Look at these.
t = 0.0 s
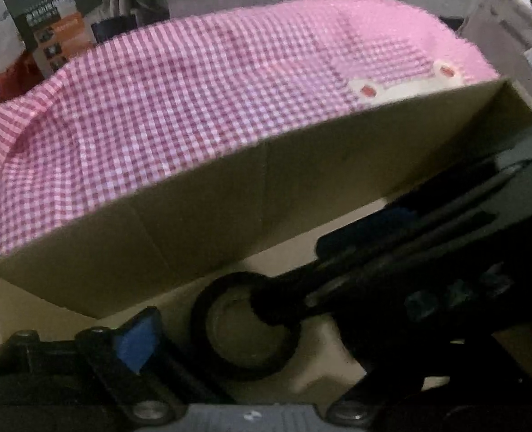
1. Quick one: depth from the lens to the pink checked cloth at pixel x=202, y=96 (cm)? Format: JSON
{"answer_cm": 28}
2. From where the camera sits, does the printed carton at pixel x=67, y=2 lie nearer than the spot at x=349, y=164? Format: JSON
{"answer": false}
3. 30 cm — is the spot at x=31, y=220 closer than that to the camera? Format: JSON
{"answer": true}
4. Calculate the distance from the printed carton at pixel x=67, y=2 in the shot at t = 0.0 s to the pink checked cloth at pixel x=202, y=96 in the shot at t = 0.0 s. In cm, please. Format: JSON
{"answer_cm": 78}
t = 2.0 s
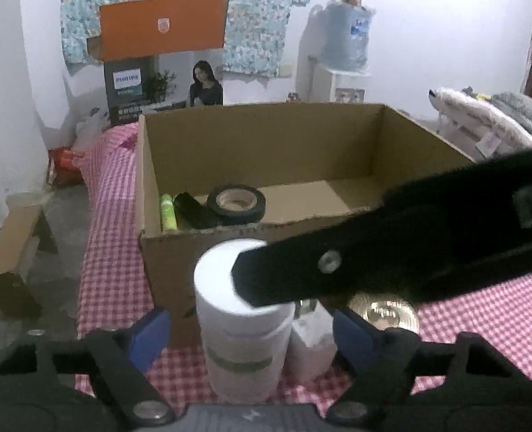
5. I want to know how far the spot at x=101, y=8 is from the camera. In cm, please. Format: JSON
{"answer_cm": 87}
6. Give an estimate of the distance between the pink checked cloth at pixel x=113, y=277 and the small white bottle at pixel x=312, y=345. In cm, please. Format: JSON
{"answer_cm": 19}
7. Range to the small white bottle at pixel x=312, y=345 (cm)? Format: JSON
{"answer_cm": 19}
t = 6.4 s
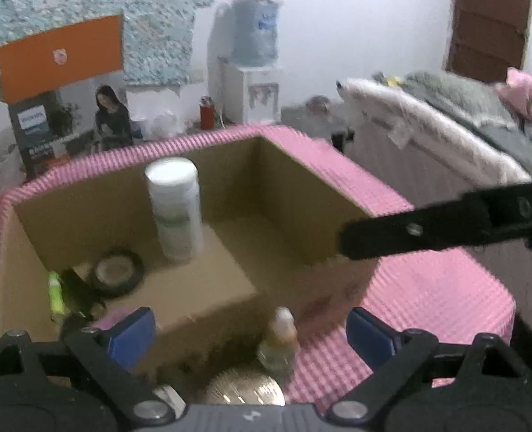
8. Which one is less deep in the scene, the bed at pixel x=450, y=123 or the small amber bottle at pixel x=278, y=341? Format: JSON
{"answer": "small amber bottle"}
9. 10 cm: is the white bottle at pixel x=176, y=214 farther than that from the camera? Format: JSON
{"answer": true}
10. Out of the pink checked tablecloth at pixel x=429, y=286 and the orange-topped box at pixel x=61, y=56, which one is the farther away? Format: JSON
{"answer": "orange-topped box"}
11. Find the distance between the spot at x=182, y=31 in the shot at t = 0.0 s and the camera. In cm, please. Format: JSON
{"answer_cm": 30}
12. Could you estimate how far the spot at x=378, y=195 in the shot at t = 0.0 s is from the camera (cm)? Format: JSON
{"answer_cm": 23}
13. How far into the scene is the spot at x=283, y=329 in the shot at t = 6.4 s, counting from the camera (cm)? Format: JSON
{"answer_cm": 22}
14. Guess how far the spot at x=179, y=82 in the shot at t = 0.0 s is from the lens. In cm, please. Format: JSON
{"answer_cm": 28}
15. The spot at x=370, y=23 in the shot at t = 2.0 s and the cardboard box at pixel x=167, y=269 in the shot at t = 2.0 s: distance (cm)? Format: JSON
{"answer_cm": 191}
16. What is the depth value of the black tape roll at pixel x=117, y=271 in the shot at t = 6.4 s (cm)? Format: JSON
{"answer_cm": 35}
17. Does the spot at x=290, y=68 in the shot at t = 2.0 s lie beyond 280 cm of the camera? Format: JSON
{"answer": false}
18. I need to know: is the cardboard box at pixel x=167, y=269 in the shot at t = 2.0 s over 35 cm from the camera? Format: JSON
{"answer": false}
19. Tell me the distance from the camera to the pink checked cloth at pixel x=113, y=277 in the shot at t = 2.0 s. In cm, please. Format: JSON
{"answer_cm": 27}
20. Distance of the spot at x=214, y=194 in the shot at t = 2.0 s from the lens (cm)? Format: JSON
{"answer_cm": 37}
